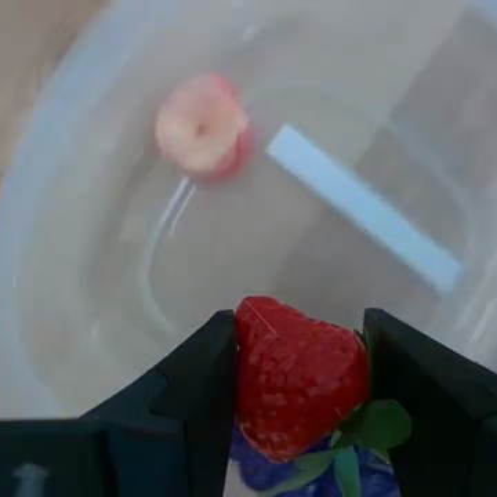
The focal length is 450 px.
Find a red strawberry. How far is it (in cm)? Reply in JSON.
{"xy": [301, 391], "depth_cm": 8.5}
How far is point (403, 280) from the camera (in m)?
0.162
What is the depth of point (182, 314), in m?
0.152
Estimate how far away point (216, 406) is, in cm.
7.5
